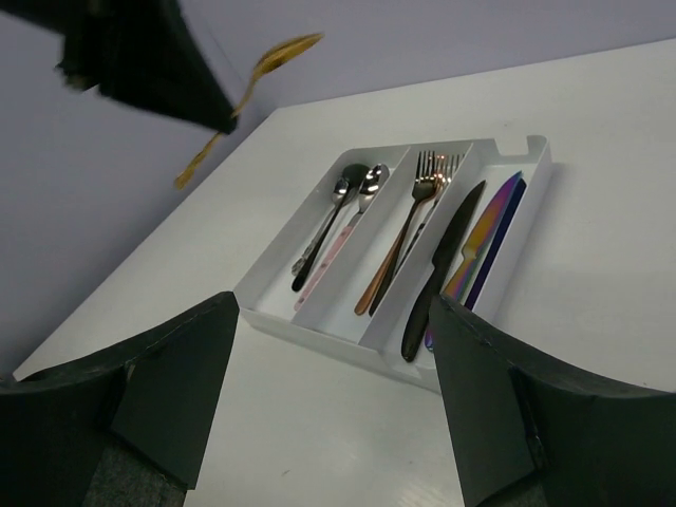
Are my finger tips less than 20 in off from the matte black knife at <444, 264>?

yes

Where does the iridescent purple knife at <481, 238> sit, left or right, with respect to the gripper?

right

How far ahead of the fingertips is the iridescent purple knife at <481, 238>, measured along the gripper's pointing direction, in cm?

around 17.2 cm

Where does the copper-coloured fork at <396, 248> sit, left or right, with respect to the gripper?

right

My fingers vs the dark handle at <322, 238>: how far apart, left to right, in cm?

left: 2.5 cm

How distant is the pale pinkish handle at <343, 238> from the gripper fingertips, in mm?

around 320 mm

